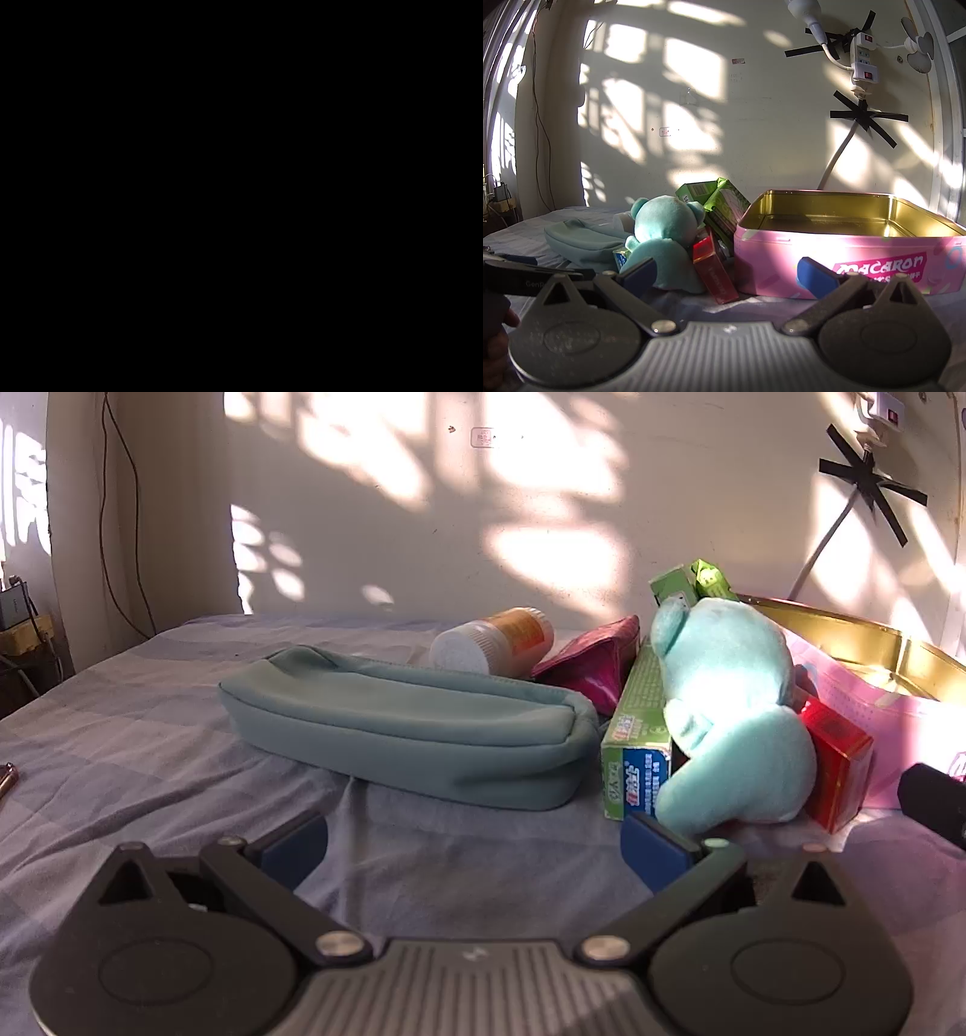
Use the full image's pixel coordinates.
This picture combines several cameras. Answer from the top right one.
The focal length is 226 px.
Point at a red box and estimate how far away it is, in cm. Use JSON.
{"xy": [712, 265], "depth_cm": 19.7}
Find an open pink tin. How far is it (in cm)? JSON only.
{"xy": [829, 253], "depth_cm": 18.8}
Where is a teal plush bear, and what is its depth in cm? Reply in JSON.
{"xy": [663, 232], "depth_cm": 21.2}
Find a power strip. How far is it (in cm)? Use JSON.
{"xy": [865, 59], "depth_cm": 37.1}
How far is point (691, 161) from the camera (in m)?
0.55
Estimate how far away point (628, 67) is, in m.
0.51
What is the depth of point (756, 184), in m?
0.53
